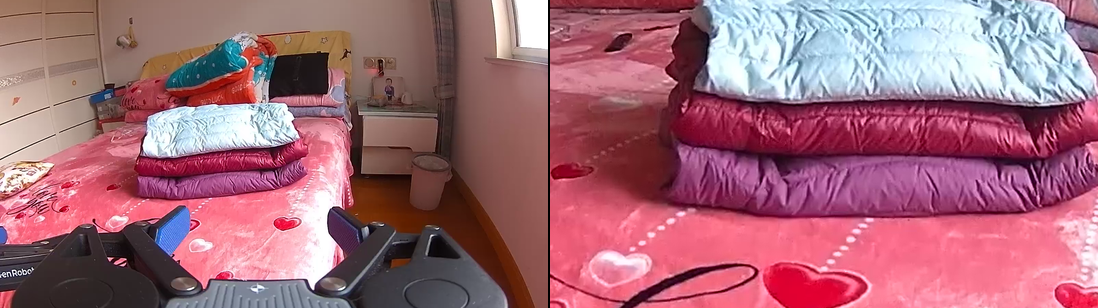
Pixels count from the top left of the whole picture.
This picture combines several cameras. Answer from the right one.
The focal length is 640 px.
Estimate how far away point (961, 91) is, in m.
0.627
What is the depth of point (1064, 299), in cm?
51.7
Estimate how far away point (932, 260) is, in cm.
58.5
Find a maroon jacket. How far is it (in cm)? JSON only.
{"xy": [886, 127], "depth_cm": 63.9}
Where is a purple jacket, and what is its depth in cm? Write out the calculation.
Location: (877, 183)
Endpoints: (884, 216), (885, 156)
Size in the image = √((885 - 884)² + (216 - 156)²) = 60 px
Actual size ≈ 6.2 cm
Distance from the camera = focal length · actual size / size in the image = 640 · 6.2 / 60 = 66.1 cm
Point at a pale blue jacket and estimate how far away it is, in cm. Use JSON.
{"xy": [886, 42], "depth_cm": 64.9}
